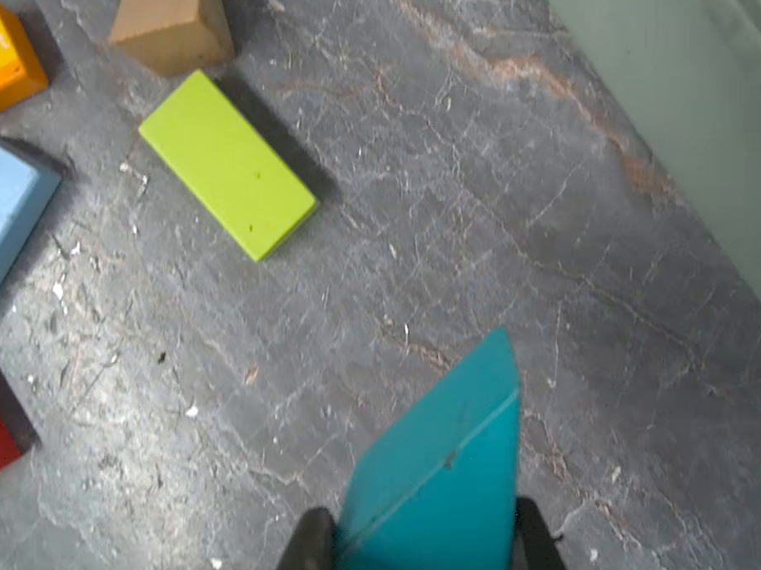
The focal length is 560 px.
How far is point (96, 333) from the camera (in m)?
0.20
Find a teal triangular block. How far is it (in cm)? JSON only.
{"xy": [432, 496], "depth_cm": 8.0}
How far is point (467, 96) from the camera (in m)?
0.21
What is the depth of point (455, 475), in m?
0.08
